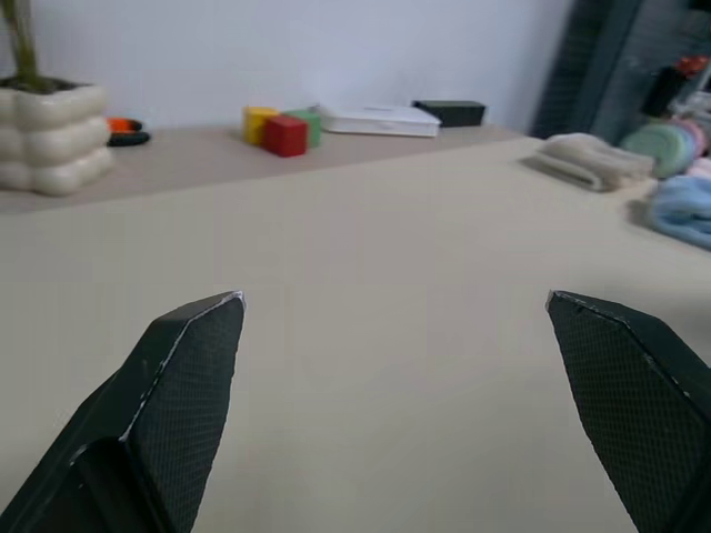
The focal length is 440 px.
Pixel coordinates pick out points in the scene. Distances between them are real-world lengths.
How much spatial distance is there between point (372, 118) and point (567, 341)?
0.632 meters

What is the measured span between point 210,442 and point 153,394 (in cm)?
2.2

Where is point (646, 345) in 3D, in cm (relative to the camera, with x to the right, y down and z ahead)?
(4.6, 1.2, 7.0)

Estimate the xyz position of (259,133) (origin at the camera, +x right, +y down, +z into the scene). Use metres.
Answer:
(-0.121, -0.169, 0.542)

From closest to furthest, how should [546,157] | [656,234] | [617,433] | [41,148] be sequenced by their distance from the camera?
[617,433], [41,148], [656,234], [546,157]

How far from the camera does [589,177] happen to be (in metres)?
0.599

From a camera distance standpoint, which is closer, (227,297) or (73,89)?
(227,297)

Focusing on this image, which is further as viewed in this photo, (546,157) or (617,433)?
(546,157)

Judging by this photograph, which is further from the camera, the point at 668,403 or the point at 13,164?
the point at 13,164

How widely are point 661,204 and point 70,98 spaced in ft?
1.971

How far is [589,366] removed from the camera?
0.085m

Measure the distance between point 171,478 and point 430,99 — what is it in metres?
0.911

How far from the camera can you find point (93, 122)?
0.387 meters

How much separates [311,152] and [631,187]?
467 millimetres

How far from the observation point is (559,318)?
0.097 m

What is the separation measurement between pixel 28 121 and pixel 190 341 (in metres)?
0.373

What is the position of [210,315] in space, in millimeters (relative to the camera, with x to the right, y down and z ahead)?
(-28, 9, 82)

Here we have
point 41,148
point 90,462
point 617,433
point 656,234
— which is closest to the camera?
point 90,462

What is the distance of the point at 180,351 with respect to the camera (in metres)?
0.069

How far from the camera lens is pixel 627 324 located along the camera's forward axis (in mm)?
75

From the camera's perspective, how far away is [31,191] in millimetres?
365

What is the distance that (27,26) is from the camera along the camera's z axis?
347mm

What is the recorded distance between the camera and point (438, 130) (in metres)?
0.777
